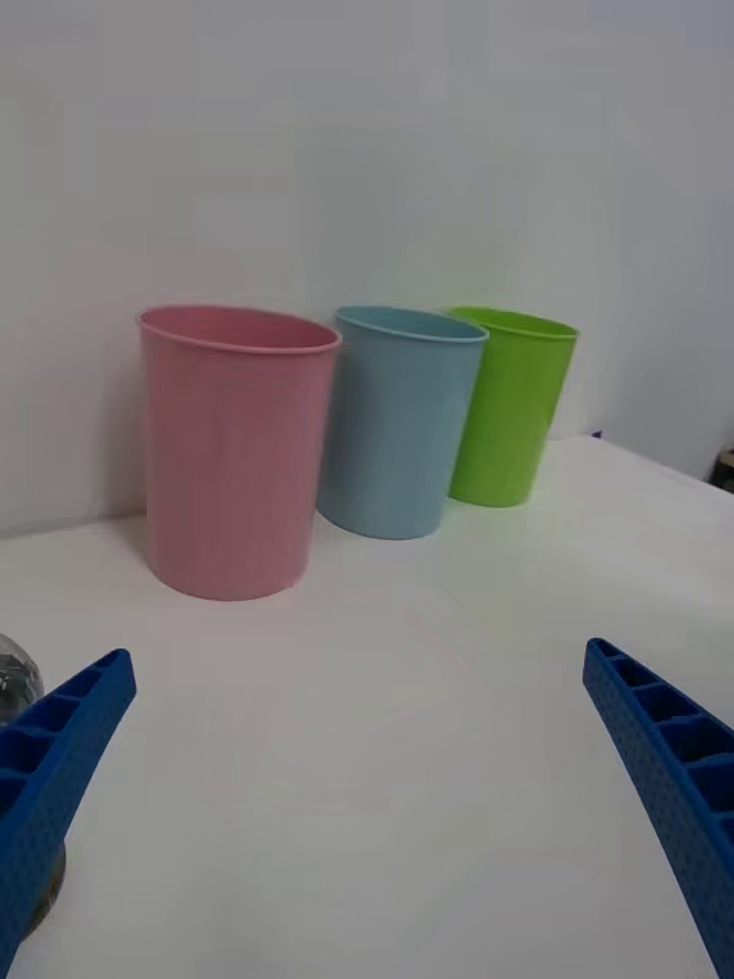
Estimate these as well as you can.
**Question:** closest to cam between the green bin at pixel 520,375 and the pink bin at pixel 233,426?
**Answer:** The pink bin.

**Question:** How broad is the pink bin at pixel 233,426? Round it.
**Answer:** 14 cm.

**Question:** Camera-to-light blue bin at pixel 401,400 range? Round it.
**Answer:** 59 cm.

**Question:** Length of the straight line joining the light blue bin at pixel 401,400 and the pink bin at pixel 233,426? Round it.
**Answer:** 20 cm.

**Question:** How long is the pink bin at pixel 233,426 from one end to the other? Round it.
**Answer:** 27 cm.

